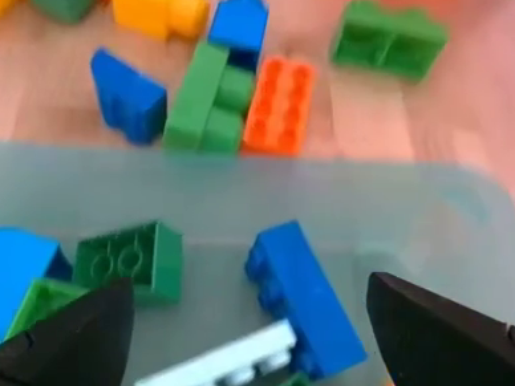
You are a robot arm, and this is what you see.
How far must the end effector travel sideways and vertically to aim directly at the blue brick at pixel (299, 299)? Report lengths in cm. Go 2.7cm right and 3.9cm down.
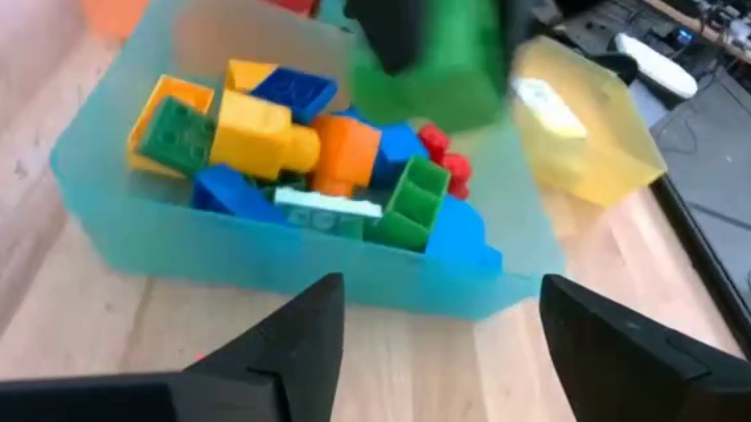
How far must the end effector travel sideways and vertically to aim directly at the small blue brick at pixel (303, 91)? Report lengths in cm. Go 7.4cm left and 3.8cm up.
